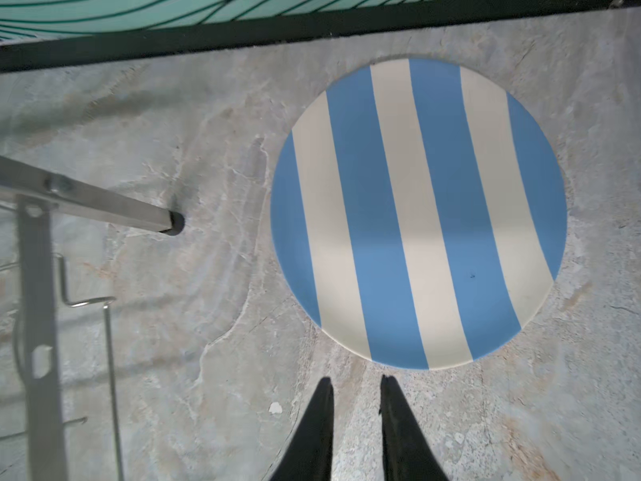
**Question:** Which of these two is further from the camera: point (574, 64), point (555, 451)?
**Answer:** Point (574, 64)

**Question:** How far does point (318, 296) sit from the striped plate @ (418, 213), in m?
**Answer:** 0.089 meters

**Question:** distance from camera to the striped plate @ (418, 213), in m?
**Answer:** 0.188 meters

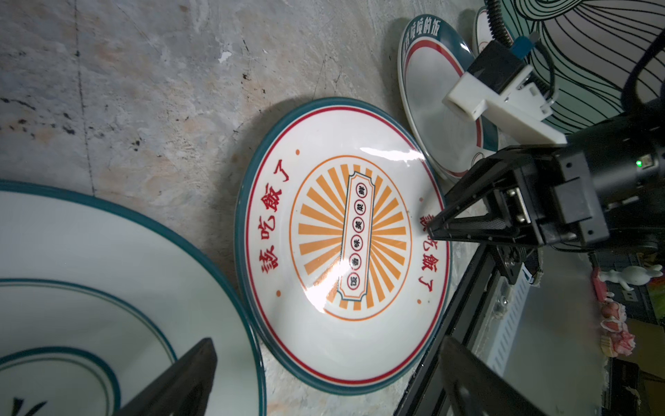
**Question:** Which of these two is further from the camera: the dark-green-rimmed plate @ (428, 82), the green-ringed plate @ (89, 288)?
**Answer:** The dark-green-rimmed plate

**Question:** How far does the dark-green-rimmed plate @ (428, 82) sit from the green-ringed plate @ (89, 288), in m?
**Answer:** 0.348 meters

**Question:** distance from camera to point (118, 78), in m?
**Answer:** 0.126 meters

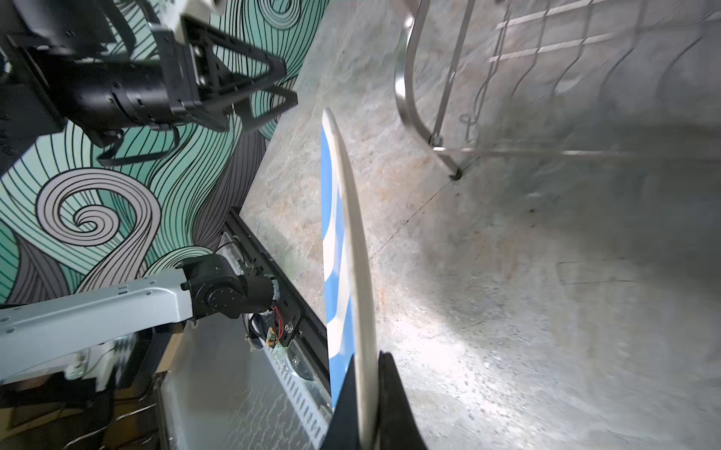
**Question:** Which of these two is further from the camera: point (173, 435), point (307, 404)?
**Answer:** Point (173, 435)

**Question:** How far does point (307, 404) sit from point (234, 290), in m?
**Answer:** 0.196 meters

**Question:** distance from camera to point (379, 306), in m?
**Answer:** 0.345 meters

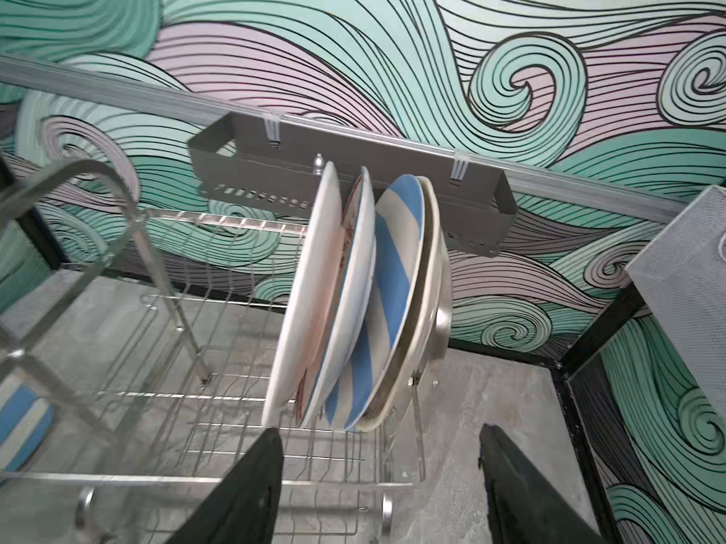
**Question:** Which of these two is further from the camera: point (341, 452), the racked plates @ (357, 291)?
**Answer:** Point (341, 452)

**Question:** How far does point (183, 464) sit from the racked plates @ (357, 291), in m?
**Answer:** 0.484 meters

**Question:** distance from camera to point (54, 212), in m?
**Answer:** 0.676 meters

